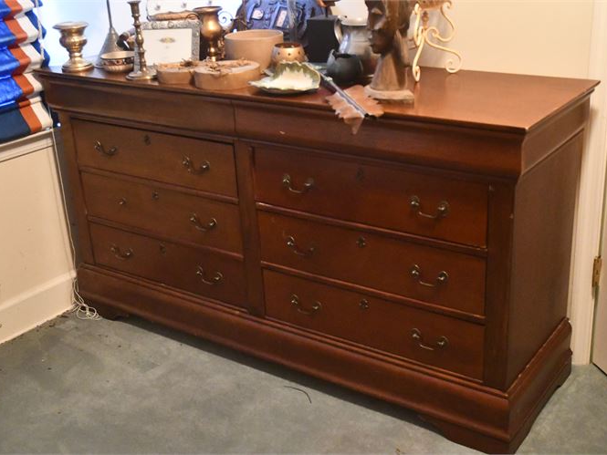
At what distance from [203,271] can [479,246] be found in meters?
0.97

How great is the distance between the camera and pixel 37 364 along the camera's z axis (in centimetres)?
247

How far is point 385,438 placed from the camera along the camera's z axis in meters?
2.02

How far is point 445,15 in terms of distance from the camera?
6.84 ft

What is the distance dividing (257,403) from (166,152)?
2.69 ft

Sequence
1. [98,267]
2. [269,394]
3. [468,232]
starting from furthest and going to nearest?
[98,267], [269,394], [468,232]

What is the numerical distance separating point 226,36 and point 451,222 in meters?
0.99

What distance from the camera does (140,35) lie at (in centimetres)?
226

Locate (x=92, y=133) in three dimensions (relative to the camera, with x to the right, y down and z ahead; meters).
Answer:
(-0.71, -0.32, 2.50)

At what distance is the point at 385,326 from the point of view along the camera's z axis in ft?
6.63

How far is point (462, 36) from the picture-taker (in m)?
2.16

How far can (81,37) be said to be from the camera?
95.3 inches

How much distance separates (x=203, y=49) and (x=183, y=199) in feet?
1.62

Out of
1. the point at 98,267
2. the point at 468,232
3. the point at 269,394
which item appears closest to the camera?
the point at 468,232

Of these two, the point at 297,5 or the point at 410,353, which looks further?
the point at 297,5

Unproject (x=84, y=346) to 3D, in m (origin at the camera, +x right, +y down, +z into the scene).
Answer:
(-0.75, 0.41, 2.55)

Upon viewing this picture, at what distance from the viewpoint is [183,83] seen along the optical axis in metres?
2.20

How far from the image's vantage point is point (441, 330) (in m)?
1.92

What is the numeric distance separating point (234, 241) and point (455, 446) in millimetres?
876

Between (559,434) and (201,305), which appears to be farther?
(201,305)

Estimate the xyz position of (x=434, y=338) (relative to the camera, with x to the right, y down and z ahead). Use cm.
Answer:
(34, 29, 194)

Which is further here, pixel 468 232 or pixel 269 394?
pixel 269 394

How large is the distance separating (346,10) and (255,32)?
1.00 feet
